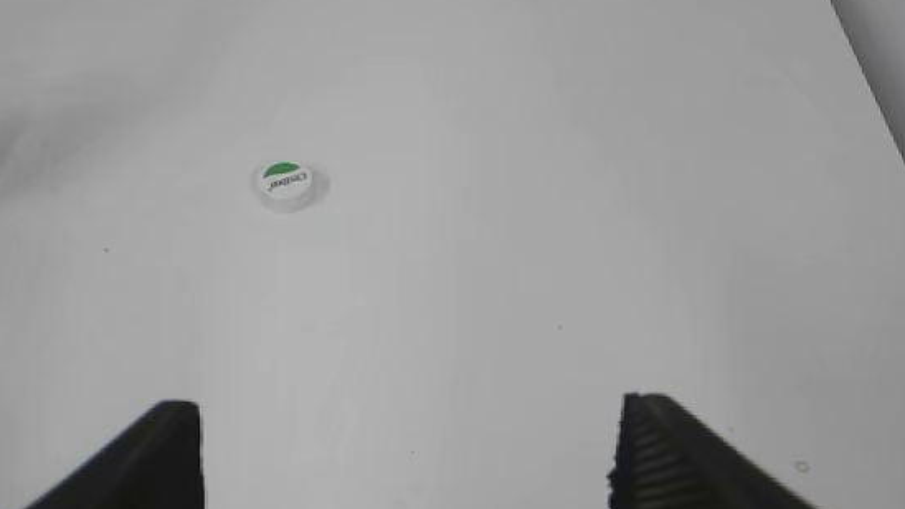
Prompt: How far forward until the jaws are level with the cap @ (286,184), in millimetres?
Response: 337

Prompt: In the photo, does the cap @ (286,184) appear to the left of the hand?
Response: yes

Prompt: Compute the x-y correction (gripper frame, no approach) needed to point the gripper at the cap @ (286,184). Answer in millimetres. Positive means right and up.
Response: (-66, -60)

